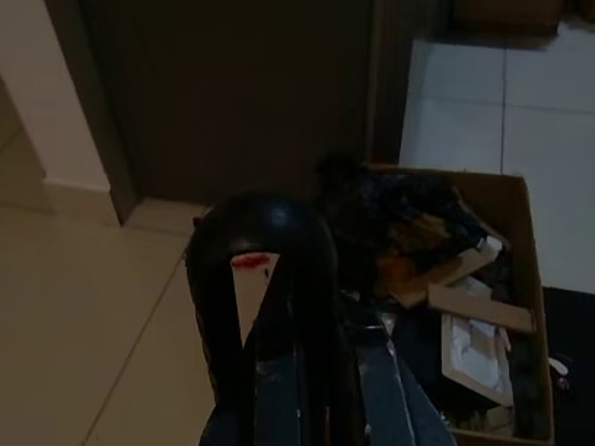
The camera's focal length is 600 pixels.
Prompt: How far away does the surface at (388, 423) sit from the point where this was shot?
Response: 71 millimetres.

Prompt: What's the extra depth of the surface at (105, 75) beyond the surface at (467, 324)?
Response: 251 millimetres.

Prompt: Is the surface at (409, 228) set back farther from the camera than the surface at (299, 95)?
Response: No.

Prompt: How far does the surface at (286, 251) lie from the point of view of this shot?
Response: 80 millimetres.

